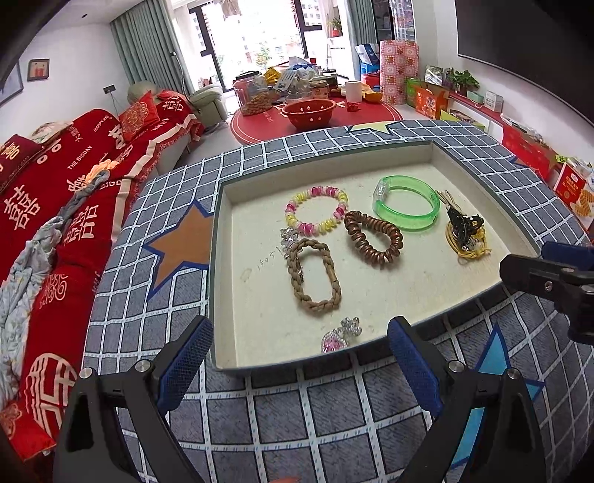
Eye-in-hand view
Looking through the camera, the pink crystal charm @ (339, 336) is about 6 in away.
The distance from the camera to the round red table @ (263, 126) is 30 in.
Straight-line distance, the shallow cream tray @ (256, 178) to the pink crystal charm @ (339, 336): 8 in.
Comparing the shallow cream tray @ (256, 178) and point (336, 387), the smaller distance from the camera belongs to point (336, 387).
